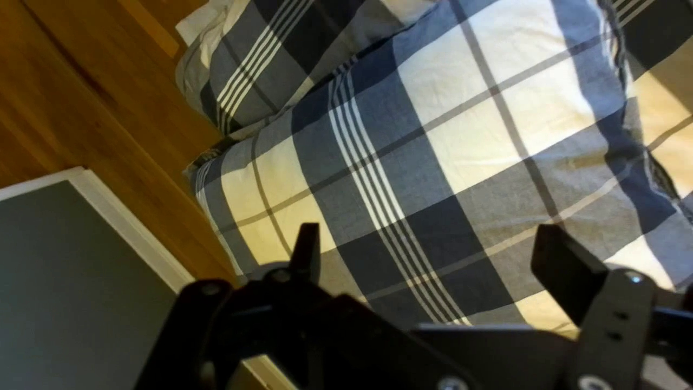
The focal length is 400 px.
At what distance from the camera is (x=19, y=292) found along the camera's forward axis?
49.16 inches

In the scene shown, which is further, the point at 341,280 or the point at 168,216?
the point at 168,216

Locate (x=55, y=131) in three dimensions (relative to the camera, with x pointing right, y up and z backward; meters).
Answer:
(-1.279, 0.283, -1.732)

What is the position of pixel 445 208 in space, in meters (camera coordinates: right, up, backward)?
(0.107, -0.013, -0.438)

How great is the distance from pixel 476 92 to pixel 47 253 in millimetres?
1567

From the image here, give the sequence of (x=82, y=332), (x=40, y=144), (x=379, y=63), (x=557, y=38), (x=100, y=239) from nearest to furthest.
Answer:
(x=557, y=38)
(x=379, y=63)
(x=82, y=332)
(x=100, y=239)
(x=40, y=144)

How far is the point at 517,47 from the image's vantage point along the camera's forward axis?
0.39 metres

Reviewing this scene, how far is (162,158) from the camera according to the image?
5.257 feet

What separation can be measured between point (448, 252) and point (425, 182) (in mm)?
86

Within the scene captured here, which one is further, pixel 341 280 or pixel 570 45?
pixel 341 280

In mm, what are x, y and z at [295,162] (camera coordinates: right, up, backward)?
(-68, 42, -501)

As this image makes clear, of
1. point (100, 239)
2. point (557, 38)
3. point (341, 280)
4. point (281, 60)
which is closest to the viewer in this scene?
point (557, 38)

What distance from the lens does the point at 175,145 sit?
1.56 m

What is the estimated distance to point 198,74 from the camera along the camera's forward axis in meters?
0.72

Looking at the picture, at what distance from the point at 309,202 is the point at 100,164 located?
160.3 centimetres

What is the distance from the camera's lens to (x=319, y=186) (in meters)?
0.49

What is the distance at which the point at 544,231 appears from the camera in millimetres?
152

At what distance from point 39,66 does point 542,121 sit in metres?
1.98

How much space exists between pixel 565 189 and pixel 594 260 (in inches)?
12.62

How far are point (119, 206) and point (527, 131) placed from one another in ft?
5.88

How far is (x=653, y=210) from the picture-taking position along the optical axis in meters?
0.42

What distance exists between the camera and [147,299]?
5.027 feet
